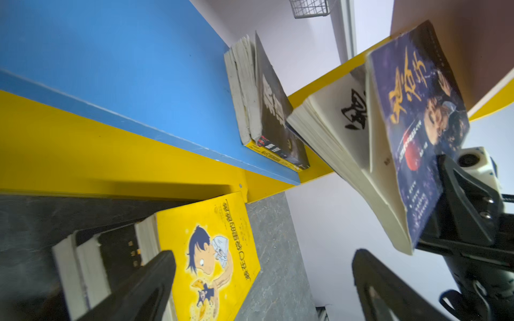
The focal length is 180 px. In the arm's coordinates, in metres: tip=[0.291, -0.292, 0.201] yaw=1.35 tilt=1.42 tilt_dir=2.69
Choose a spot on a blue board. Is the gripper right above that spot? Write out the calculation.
Blue board: at (122, 62)
Where the gripper would land: (199, 278)
Error right in the picture ≈ -0.101 m
Error up in the picture ≈ 0.090 m
Picture right, in the arm's axes = (cos(yaw), sin(yaw)) = (cos(1.35), sin(1.35)) = (0.219, 0.976)
Picture up, in the arm's axes = (-sin(yaw), cos(yaw)) = (-0.976, 0.219)
Move = error right × picture right + error up × picture up = -0.101 × (0.219, 0.976) + 0.090 × (-0.976, 0.219) = (-0.110, -0.079) m
Goal = tip + move = (0.291, -0.292) + (-0.110, -0.079) = (0.181, -0.371) m
Distance to move = √((-0.110)² + (-0.079)²) = 0.135 m
Lined up (within 0.02 m)? 0.135 ≥ 0.02, so no
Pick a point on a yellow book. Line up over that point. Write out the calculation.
Yellow book: at (204, 230)
Where the gripper would land: (199, 278)
Error right in the picture ≈ 0.061 m
Error up in the picture ≈ 0.076 m
Picture right, in the arm's axes = (cos(yaw), sin(yaw)) = (cos(1.35), sin(1.35)) = (0.219, 0.976)
Picture up, in the arm's axes = (-sin(yaw), cos(yaw)) = (-0.976, 0.219)
Move = error right × picture right + error up × picture up = 0.061 × (0.219, 0.976) + 0.076 × (-0.976, 0.219) = (-0.061, 0.076) m
Goal = tip + move = (0.291, -0.292) + (-0.061, 0.076) = (0.230, -0.216) m
Distance to move = √((-0.061)² + 0.076²) = 0.097 m
Lined up before moving (within 0.02 m)? 0.097 ≥ 0.02, so no
